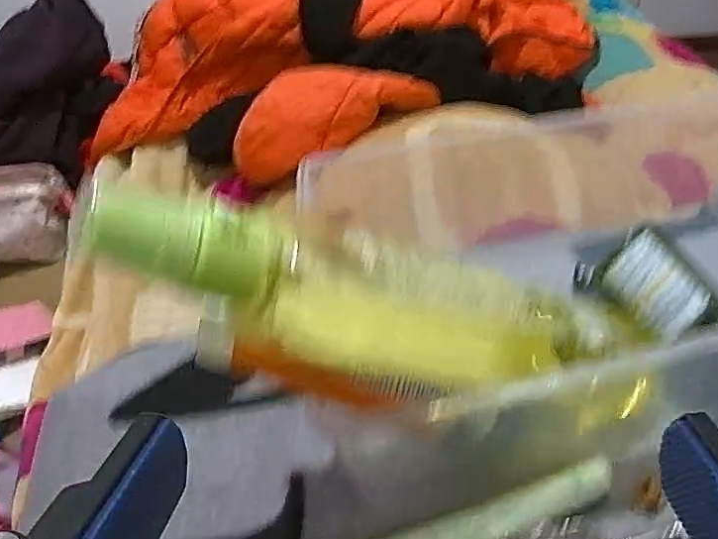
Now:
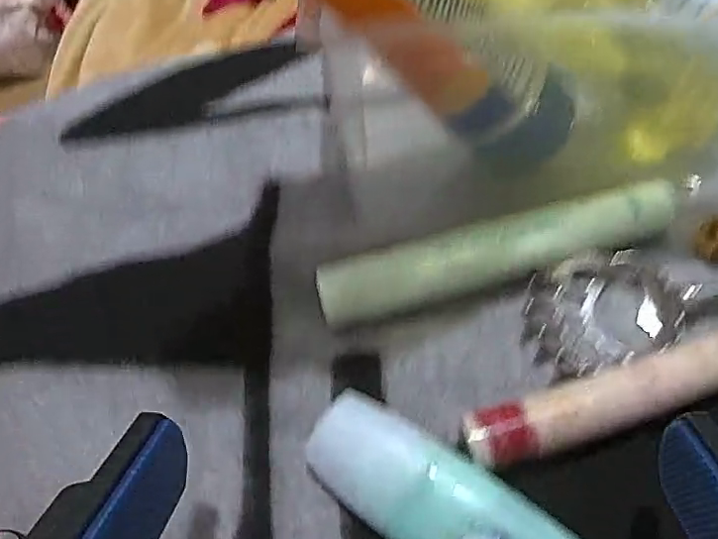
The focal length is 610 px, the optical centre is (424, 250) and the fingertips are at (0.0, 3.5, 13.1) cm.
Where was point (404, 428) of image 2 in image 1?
out of view
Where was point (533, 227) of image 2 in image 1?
[497, 515]
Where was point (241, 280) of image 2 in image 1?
out of view
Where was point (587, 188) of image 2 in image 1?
[541, 470]
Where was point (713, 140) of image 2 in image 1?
[649, 406]
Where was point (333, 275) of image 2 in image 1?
out of view
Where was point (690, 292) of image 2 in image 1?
out of view
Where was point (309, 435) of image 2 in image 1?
out of view
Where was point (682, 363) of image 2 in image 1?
out of view
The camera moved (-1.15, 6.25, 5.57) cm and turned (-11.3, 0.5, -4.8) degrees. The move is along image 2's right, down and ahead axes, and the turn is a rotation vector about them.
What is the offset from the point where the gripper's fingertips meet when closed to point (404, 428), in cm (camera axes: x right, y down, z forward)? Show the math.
Match in image 1: out of view, so can't triangulate
Estimated depth ≈ 13.6 cm
Right of the camera = (x - centre x) × depth / focal length = (404 - 424) × 13.6 / 610 = -0.4 cm
Down from the camera = (y - centre y) × depth / focal length = (428 - 250) × 13.6 / 610 = 4.0 cm
Offset = (right, down, depth) - fingertips = (-0.4, 4.0, 13.6) - (0.0, 3.5, 13.1) = (-0.4, 0.5, 0.5) cm
Between the fingers? yes
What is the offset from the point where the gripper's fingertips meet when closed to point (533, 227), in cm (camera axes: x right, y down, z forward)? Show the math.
Match in image 1: (497, 515)
Lens distortion: too large to triangulate
Estimated depth ≈ 16.7 cm
Right of the camera = (x - centre x) × depth / focal length = (533 - 424) × 16.7 / 610 = 3.0 cm
Down from the camera = (y - centre y) × depth / focal length = (227 - 250) × 16.7 / 610 = -0.6 cm
Offset = (right, down, depth) - fingertips = (3.0, -0.6, 16.7) - (0.0, 3.5, 13.1) = (3.0, -4.1, 3.6) cm
Between the fingers? no
